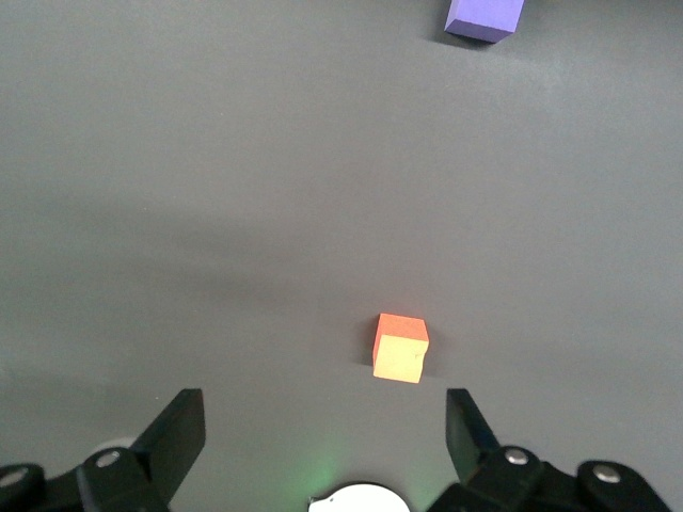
Input: Please determine whether the spot at pixel <61, 301> is closer to the camera than the spot at pixel <279, 62>. Reply YES or NO.
Output: NO
Input: Depth estimate for the spot at pixel <657, 362>, please.
Output: Around 57.0 cm.
Input: I need to know which is nearer the camera, the spot at pixel <655, 289> or the spot at pixel <409, 489>.
Output: I'd say the spot at pixel <655, 289>.
